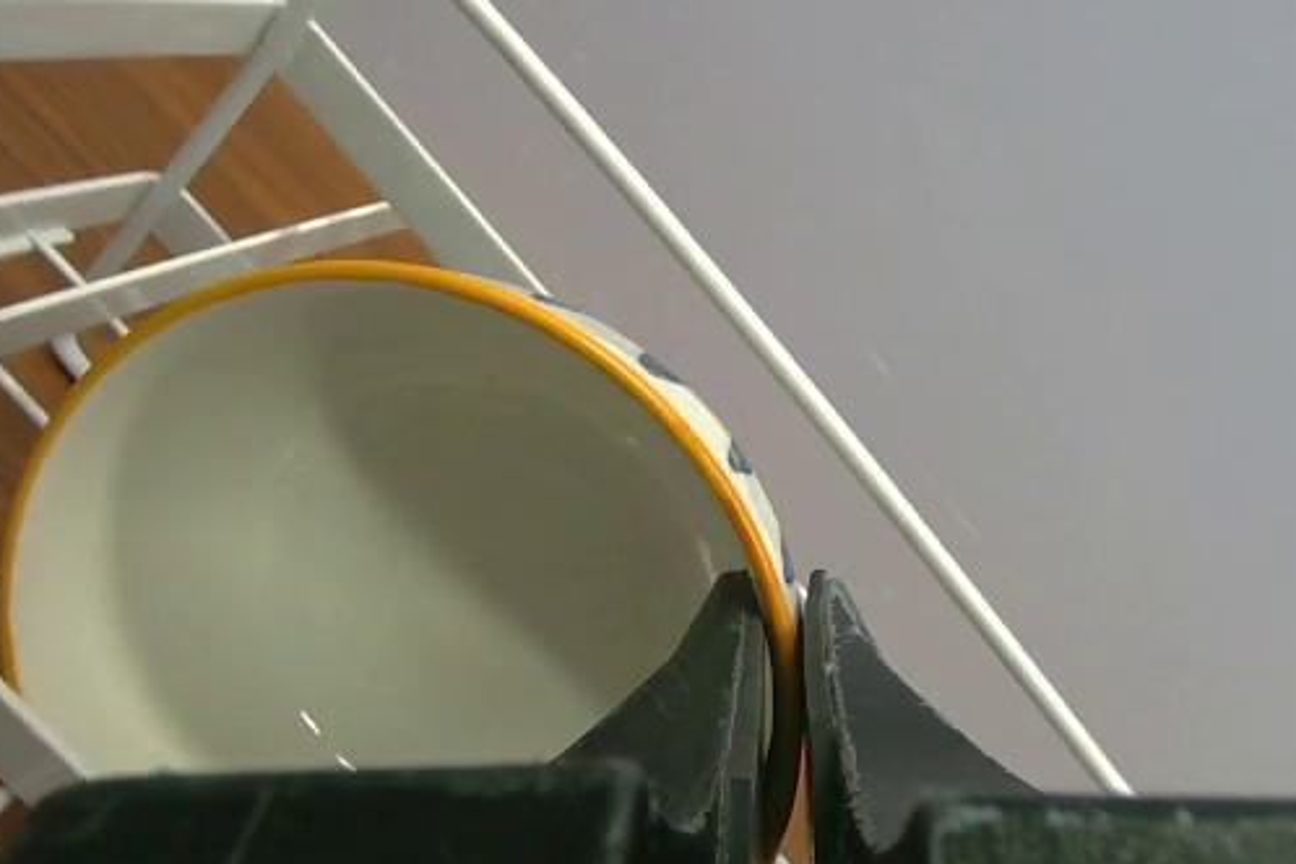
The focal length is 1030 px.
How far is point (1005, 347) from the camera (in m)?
0.361
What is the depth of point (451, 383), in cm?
14.0
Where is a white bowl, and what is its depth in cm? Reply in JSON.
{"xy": [360, 511], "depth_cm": 15.1}
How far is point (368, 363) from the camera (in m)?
0.136
